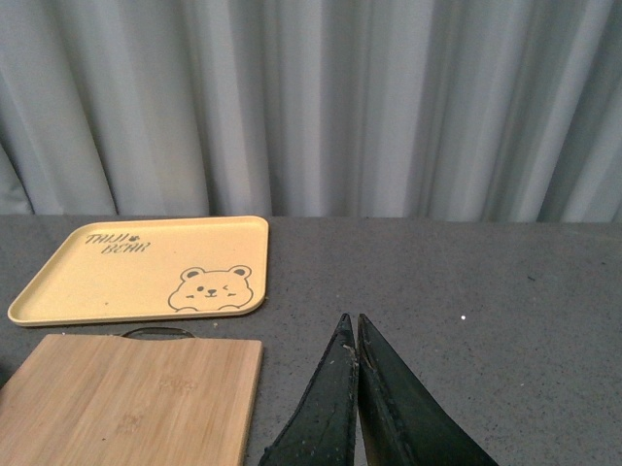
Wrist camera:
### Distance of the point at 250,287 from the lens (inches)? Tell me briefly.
The distance from the camera to the point at 250,287 is 20.1 inches.

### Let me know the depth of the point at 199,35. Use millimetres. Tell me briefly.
Relative to the camera, the point at 199,35 sits at a depth of 541 millimetres.

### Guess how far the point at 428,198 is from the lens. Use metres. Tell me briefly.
The point at 428,198 has a depth from the camera of 0.683 metres.

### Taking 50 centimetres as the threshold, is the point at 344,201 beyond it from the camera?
yes

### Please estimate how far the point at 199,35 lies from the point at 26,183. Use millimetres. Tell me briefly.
Straight-line distance, the point at 199,35 to the point at 26,183: 405 millimetres.

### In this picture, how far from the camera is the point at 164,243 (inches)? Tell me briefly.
Along the camera's viewing axis, the point at 164,243 is 24.1 inches out.

